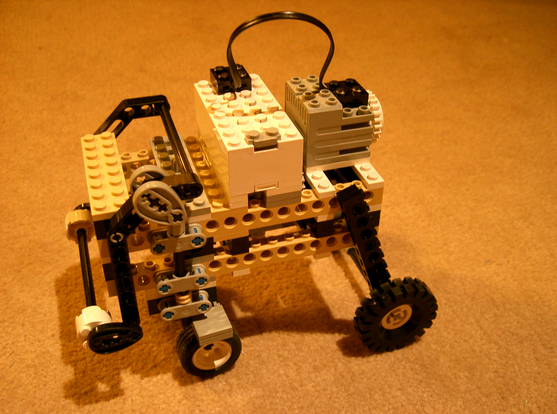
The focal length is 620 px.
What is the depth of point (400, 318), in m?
0.30
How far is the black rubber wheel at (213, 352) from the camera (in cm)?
31.0
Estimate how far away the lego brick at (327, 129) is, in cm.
29.1
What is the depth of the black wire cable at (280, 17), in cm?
27.2
